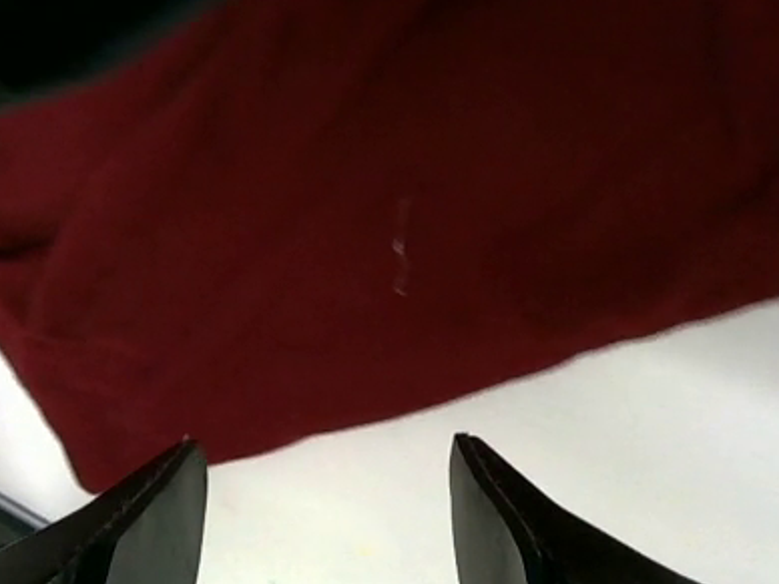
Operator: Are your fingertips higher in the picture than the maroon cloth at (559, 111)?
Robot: No.
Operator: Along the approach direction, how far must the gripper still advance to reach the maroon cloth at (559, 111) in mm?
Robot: About 83 mm, forward only.
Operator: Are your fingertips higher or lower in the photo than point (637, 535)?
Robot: The fingertips are higher in the photo.
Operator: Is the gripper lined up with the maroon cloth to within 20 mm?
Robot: No
